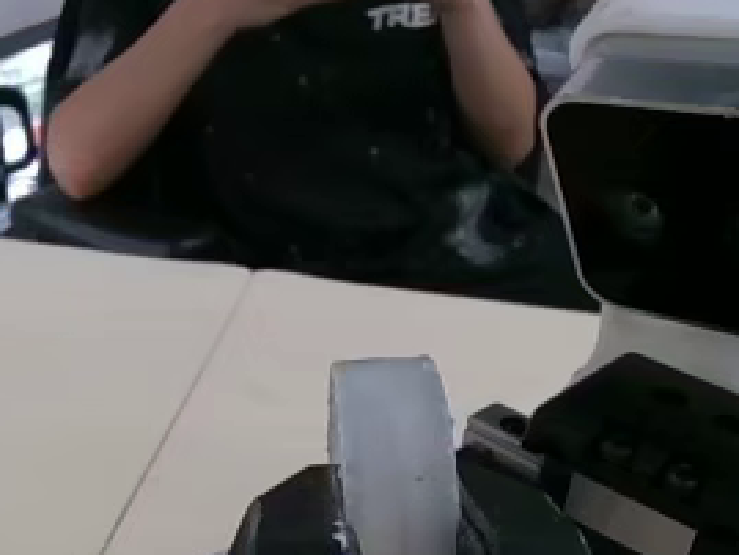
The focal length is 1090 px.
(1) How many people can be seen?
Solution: There is one person in view.
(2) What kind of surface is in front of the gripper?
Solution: It is a pale, flat tabletop with a seam running across it.
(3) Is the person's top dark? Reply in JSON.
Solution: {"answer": "yes"}
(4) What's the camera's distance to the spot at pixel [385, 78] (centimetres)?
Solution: Close to 100.8 centimetres.
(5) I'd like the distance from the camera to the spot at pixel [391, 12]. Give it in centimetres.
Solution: Roughly 100.0 centimetres from the viewpoint.
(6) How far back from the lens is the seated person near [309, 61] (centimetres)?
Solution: 100.0 centimetres or so.
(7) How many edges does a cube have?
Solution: A cube has twelve edges.
